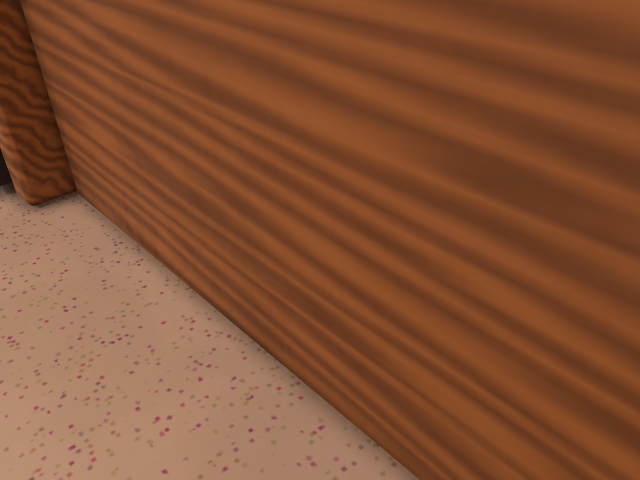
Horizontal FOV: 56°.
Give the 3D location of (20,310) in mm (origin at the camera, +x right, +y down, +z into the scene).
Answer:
(-624, 147, 1265)

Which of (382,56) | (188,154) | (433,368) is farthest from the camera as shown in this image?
(188,154)

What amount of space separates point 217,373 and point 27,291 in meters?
0.522

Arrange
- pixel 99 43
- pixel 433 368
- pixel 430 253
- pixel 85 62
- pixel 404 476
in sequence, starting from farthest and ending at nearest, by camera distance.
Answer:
pixel 85 62, pixel 99 43, pixel 404 476, pixel 433 368, pixel 430 253

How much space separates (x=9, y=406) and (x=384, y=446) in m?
0.645

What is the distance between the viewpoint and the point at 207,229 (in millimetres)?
1115

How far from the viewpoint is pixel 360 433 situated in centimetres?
96.6

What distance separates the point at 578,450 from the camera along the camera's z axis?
0.625 m

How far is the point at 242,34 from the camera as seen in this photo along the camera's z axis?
784mm

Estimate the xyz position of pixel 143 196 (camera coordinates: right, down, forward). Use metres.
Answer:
(-0.378, -0.093, 1.301)

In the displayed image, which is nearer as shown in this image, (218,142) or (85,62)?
(218,142)

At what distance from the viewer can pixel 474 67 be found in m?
0.536

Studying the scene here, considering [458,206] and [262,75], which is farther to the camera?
[262,75]

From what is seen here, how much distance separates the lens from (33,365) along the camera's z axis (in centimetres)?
112.7

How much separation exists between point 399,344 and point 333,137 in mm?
282

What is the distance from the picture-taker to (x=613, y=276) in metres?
0.513

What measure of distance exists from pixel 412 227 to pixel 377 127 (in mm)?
118

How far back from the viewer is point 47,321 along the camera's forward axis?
1232 mm

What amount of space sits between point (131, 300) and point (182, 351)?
210 mm

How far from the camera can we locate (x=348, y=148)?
0.713m

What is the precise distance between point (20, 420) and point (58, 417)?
0.063 m

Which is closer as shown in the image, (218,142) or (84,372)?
(218,142)

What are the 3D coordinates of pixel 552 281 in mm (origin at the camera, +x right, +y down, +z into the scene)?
(216, 39, 564)
